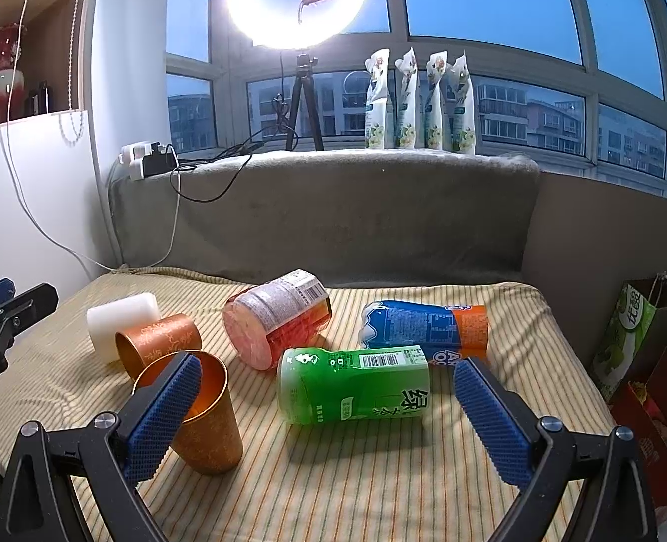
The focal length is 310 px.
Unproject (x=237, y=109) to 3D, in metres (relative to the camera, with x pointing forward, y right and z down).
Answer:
(1.142, -0.408, -0.693)

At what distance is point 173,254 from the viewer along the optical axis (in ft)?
1.837

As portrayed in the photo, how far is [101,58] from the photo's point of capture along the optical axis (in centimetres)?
44.1

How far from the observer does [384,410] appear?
0.722ft

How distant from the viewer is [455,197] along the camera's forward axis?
1.448ft

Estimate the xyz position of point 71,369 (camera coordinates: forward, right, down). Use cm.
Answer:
(28.1, -34.6, 13.1)

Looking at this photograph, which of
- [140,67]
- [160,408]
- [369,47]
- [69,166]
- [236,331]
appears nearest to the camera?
[160,408]

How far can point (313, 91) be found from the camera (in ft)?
1.683

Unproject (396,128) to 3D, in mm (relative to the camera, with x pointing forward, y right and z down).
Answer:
(591, 134, -299)

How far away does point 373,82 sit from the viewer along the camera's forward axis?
56.1 cm

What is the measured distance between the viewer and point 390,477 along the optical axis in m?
0.189

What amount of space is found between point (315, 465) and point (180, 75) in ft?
3.907

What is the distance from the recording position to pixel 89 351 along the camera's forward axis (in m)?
0.323

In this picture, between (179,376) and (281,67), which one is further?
(281,67)

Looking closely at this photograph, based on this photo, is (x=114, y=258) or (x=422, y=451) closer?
(x=422, y=451)

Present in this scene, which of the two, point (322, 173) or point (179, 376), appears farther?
point (322, 173)

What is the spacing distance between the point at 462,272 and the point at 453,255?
33 mm

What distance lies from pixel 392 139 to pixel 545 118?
968 millimetres

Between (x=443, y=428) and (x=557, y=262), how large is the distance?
0.410m

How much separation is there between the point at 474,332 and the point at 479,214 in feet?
0.842

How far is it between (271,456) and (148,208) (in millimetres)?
538

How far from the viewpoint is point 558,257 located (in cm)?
44.3

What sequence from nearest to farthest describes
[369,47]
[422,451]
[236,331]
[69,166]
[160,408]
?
1. [160,408]
2. [422,451]
3. [236,331]
4. [69,166]
5. [369,47]
